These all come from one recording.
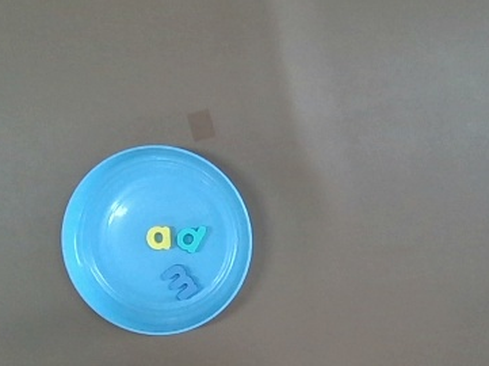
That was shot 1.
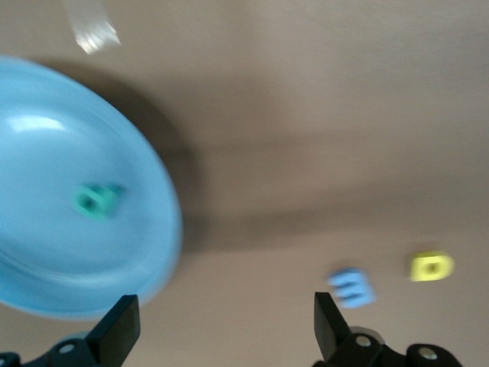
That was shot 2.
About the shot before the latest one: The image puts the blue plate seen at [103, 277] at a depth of 0.563 meters.
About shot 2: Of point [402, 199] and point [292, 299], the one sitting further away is point [292, 299].
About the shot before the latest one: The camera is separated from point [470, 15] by 0.561 meters.
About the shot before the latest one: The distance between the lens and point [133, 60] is 0.576 meters.
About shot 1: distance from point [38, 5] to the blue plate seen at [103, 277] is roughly 0.294 meters
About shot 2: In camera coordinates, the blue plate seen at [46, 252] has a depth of 0.243 meters.
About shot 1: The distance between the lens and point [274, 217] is 0.566 meters.
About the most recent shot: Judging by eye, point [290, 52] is 0.181 meters from the camera.
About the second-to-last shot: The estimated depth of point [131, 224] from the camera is 0.567 meters.
